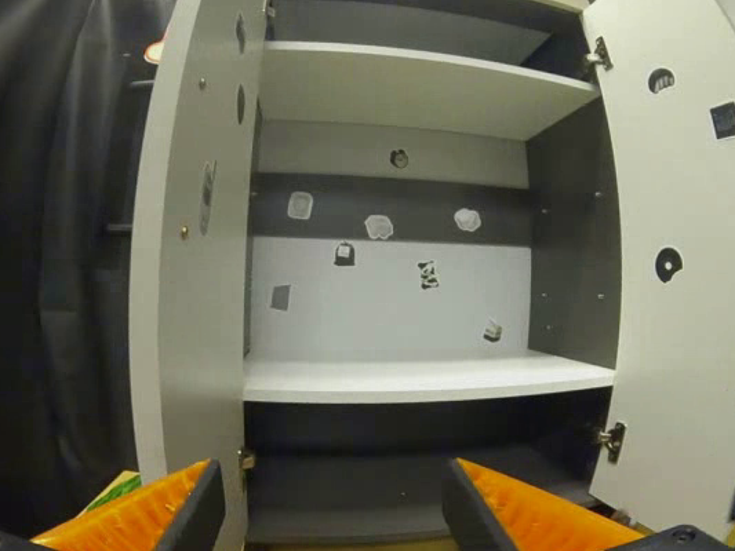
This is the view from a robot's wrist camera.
Q1. What is the distance between the camera and the spot at 317,362? Reply in plain English.
A1. Looking through the camera, the spot at 317,362 is about 63.2 centimeters away.

Q2. What is the distance between the camera and the spot at 371,212? Reply in plain English.
A2. Looking through the camera, the spot at 371,212 is about 69.0 centimeters away.

Q3. What is the distance between the camera and the spot at 617,316? Reply in plain English.
A3. Looking through the camera, the spot at 617,316 is about 48.9 centimeters away.

Q4. What is the distance between the camera and the spot at 284,225? Reply in plain English.
A4. Looking through the camera, the spot at 284,225 is about 66.9 centimeters away.

Q5. What is the distance between the camera and the spot at 395,504? Reply in plain English.
A5. Looking through the camera, the spot at 395,504 is about 47.9 centimeters away.

Q6. What is the distance between the camera and the spot at 308,108? Reply in plain English.
A6. Looking through the camera, the spot at 308,108 is about 62.7 centimeters away.

